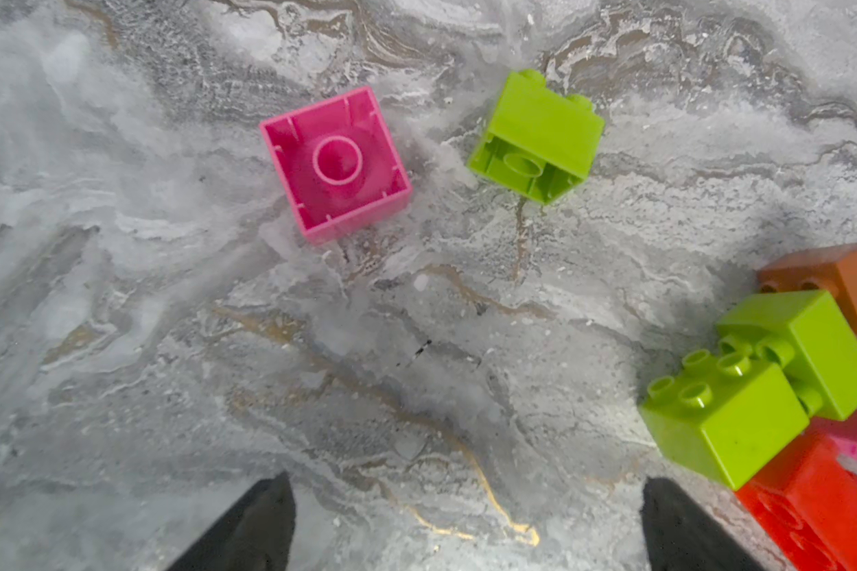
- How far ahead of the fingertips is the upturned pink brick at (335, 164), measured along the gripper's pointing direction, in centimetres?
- 6.5 centimetres
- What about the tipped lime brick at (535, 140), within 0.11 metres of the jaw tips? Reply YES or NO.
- YES
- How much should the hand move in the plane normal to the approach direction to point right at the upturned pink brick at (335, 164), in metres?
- 0.037 metres left; 0.049 metres up
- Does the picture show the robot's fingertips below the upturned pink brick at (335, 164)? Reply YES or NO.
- YES
